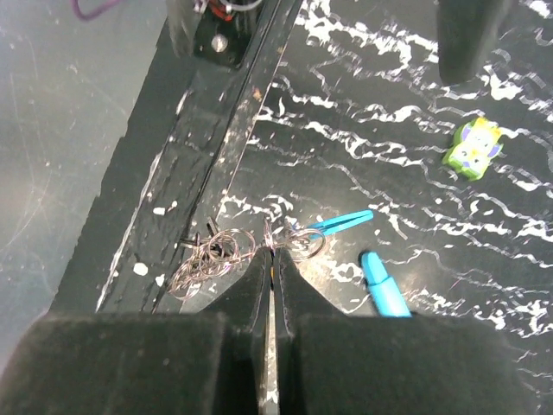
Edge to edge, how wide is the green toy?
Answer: Close to 2.1 inches.
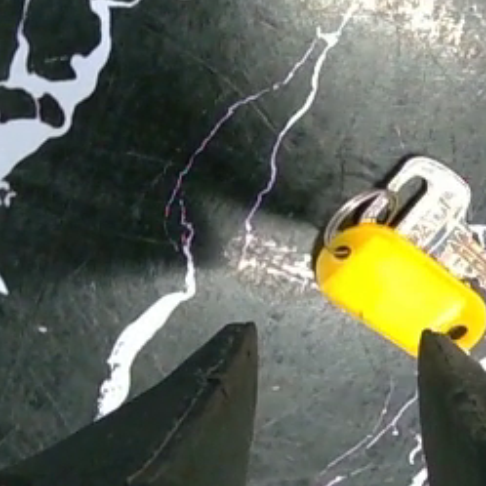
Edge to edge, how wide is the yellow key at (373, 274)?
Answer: Close to 0.8 inches.
